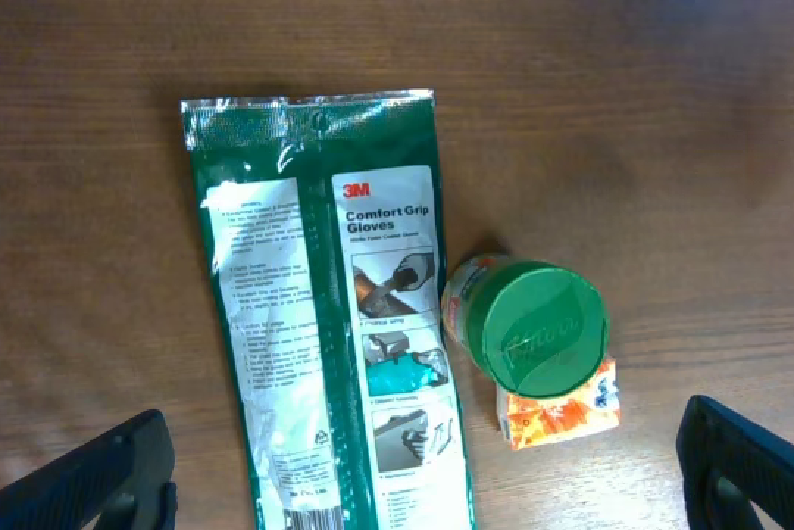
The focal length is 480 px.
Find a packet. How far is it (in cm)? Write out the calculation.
Position in the image: (316, 168)
Edge pixels: (223, 324), (438, 303)
Apparent size = √((438 − 223)² + (324 − 303)²) = 216 px
Actual size ≈ 12.5 cm
Depth = focal length × actual size / apparent size = 480 × 12.5 / 216 = 27.8 cm
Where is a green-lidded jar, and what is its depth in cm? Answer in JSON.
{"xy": [525, 315], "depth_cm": 22.5}
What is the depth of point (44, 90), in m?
0.255
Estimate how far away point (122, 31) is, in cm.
25.9
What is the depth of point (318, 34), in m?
0.276
